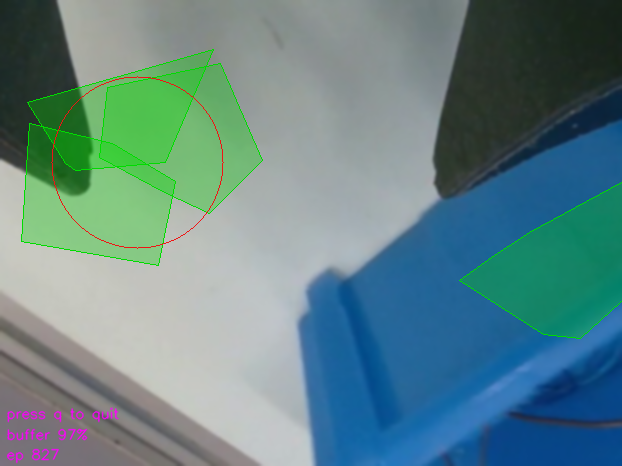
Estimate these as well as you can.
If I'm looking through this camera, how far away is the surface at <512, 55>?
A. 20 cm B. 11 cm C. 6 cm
B.
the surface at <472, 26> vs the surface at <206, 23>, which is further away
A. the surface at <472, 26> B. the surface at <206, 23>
B.
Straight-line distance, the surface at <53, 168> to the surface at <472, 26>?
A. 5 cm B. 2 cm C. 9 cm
C.
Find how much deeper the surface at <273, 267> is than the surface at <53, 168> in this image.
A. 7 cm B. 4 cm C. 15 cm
C.
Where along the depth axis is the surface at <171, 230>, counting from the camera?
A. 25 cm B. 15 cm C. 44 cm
A.
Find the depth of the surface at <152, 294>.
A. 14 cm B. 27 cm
B.
